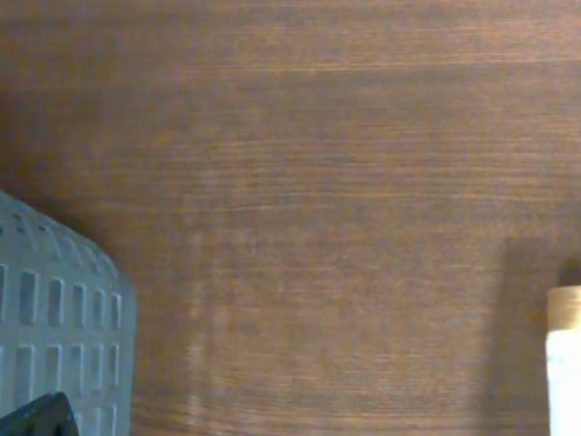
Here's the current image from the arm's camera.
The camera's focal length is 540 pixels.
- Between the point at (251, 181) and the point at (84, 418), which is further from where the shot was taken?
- the point at (251, 181)
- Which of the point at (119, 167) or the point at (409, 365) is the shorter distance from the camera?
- the point at (409, 365)
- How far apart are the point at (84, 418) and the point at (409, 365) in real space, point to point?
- 8.0 in
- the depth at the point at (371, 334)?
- 14.5 in
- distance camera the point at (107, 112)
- 18.0 in
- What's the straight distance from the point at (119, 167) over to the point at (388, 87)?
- 8.6 in
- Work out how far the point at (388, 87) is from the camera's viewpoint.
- 16.0 in
